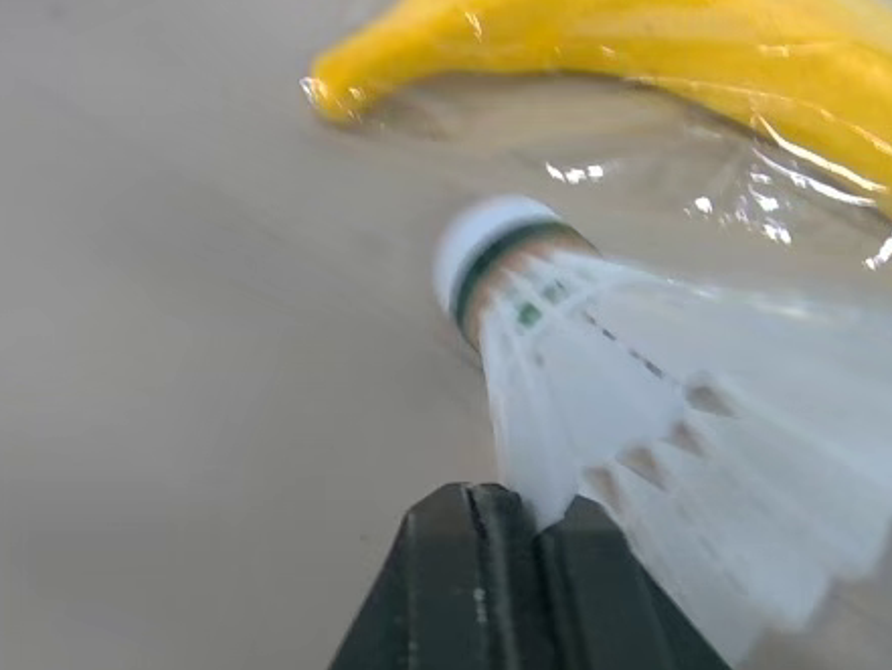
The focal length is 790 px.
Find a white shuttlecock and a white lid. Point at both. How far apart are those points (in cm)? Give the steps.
White shuttlecock: at (759, 434), depth ≈ 12.3 cm
White lid: at (480, 225), depth ≈ 13.9 cm
Offset in the image plane ≈ 5.6 cm
Depth offset = 13.9 - 12.3 = 1.6 cm
Total distance = √(offset in the image plane² + depth offset²) = √(5.6² + 1.6²) = 5.8 cm
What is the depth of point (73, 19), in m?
0.184
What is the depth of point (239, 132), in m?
0.169
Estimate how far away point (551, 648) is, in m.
0.065
